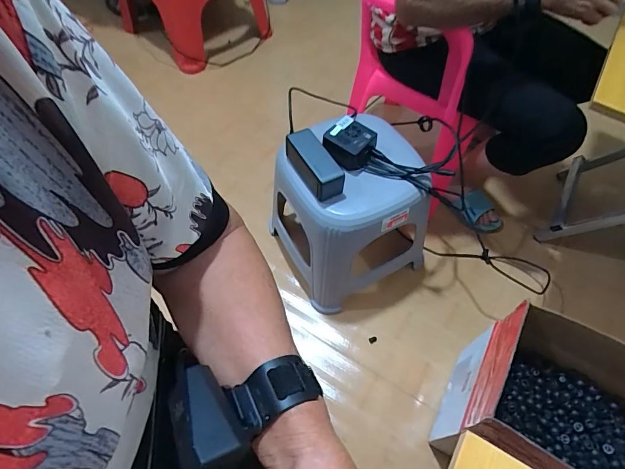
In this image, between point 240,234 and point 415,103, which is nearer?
point 240,234

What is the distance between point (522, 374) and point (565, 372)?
0.072 m

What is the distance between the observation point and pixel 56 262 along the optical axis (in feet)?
0.598

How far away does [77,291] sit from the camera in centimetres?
19.2

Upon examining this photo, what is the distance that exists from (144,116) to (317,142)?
44.4 cm

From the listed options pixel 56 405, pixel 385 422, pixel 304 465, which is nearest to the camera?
pixel 56 405

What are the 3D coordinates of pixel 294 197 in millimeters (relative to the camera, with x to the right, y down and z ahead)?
(-30, -67, 685)

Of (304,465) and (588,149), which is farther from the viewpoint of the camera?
(588,149)

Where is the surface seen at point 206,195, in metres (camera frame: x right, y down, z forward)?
(-0.077, -0.029, 0.288)

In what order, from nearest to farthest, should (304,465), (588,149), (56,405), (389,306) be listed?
(56,405)
(304,465)
(389,306)
(588,149)

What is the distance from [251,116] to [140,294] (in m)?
0.911

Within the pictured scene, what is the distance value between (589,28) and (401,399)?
757mm

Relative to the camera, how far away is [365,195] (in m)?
0.659

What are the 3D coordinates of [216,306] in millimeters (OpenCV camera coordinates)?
(-70, 54, 290)

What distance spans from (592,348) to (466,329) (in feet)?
0.906

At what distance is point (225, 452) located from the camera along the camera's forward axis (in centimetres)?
21.8

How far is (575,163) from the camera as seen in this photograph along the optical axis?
0.981 m

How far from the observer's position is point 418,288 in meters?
0.877

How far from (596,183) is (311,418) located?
4.024 feet

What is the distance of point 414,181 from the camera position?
68.0 cm

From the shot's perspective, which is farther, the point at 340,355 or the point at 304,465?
the point at 340,355

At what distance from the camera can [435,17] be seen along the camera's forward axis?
597mm

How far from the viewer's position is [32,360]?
0.178 metres
